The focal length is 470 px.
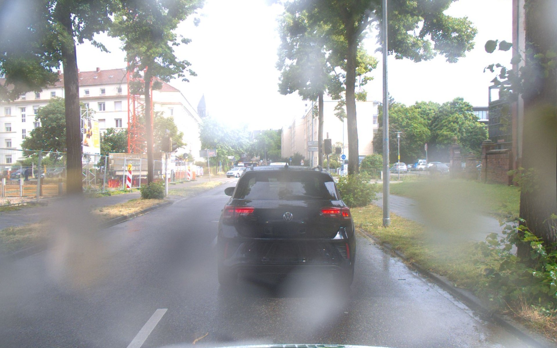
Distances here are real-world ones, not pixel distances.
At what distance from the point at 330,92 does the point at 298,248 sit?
2586 cm

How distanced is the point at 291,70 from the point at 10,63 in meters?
21.3

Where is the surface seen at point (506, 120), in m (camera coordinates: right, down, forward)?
(2.66, -0.58, 5.58)

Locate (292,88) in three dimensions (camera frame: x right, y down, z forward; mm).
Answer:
(630, -5274, 31534)

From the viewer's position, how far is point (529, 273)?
5.11 meters

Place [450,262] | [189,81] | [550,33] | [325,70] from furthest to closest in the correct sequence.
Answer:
[325,70] → [189,81] → [450,262] → [550,33]

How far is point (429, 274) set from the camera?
6.96 metres

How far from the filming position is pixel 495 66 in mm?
5319

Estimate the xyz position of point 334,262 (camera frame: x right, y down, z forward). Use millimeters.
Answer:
(596, 1017, 5475)

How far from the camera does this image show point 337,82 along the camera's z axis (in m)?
30.0

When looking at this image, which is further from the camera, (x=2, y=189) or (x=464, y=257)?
(x=2, y=189)

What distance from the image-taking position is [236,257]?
5.52 metres

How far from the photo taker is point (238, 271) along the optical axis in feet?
17.8

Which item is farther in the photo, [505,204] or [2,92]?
[2,92]

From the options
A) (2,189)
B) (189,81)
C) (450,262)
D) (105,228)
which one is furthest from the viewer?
(2,189)

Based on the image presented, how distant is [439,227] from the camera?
11499mm

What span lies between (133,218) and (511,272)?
12693 mm

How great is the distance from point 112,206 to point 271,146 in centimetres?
1834

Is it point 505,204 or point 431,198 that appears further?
point 431,198

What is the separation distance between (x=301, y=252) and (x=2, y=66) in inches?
364

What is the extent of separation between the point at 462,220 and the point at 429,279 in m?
6.52

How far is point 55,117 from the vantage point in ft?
194

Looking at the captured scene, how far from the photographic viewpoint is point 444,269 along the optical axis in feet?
21.4
